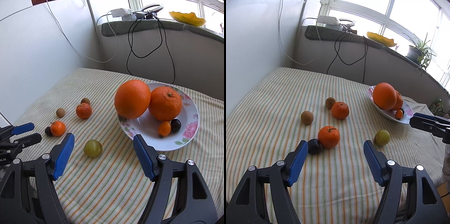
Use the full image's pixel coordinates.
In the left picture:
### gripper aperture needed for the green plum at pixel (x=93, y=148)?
~0.033 m.

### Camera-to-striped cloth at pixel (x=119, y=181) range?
~0.144 m.

